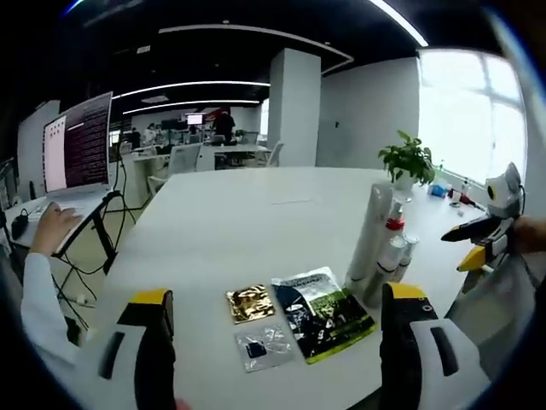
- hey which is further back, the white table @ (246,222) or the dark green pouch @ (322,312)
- The white table is further.
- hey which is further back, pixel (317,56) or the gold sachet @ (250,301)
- Pixel (317,56) is further.
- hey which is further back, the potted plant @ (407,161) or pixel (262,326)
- The potted plant @ (407,161) is further.
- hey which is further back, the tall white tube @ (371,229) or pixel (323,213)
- Pixel (323,213) is further.
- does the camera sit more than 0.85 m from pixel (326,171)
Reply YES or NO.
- YES
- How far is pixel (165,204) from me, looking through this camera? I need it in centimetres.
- Roughly 57.1 cm from the viewpoint.
